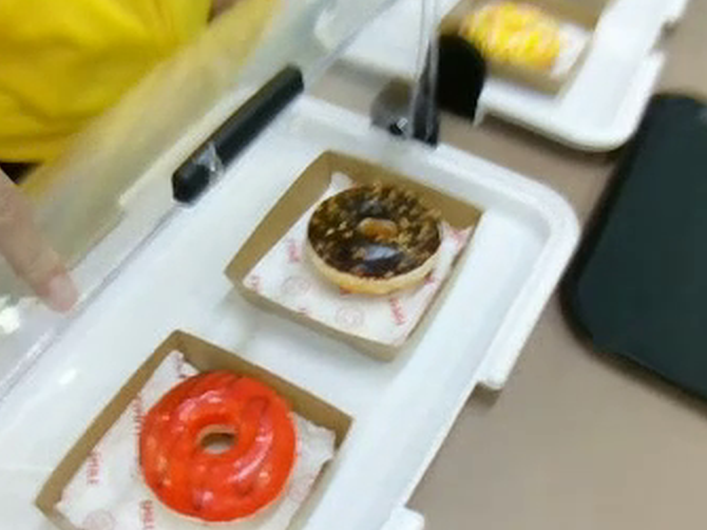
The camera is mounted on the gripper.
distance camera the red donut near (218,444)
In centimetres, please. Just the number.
42.9
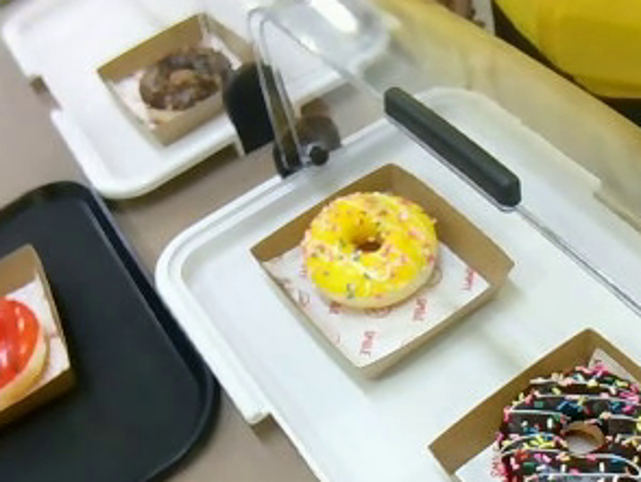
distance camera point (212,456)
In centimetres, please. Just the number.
49.6
